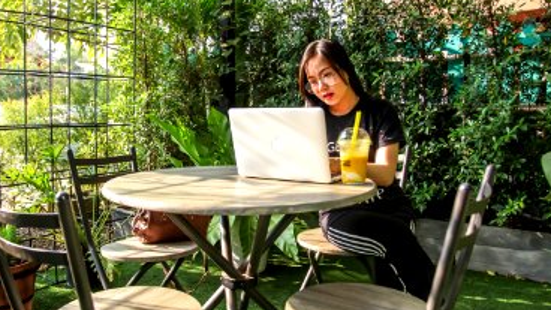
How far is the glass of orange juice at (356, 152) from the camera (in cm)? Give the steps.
Edges: (352, 127), (352, 184)
Physical size ≈ 20.2 cm
Size in the image = 184 − 127 = 57 px
Focal length ≈ 460 px
Distance from the camera = focal length × physical size / size in the image = 460 × 20.2 / 57 = 163.0 cm
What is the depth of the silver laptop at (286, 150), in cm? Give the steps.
Edges: (232, 145), (327, 145)
Physical size ≈ 33.3 cm
Size in the image = 327 − 232 = 95 px
Distance from the camera = focal length × physical size / size in the image = 460 × 33.3 / 95 = 161.2 cm
